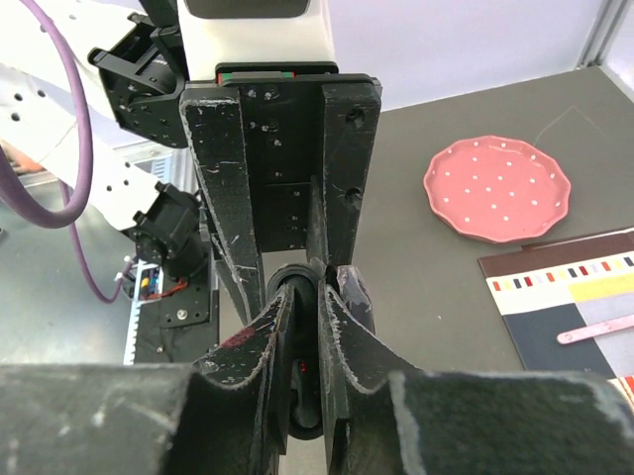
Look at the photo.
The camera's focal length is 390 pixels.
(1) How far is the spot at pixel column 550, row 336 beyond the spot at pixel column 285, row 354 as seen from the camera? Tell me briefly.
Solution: Approximately 13.1 in.
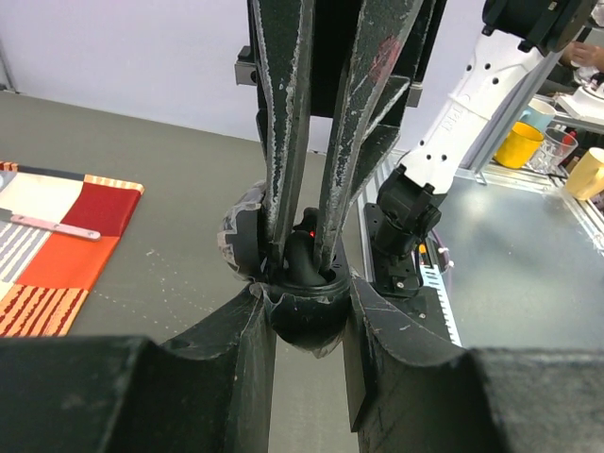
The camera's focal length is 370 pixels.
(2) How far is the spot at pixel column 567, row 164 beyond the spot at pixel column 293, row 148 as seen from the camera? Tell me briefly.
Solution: Approximately 34.1 in.
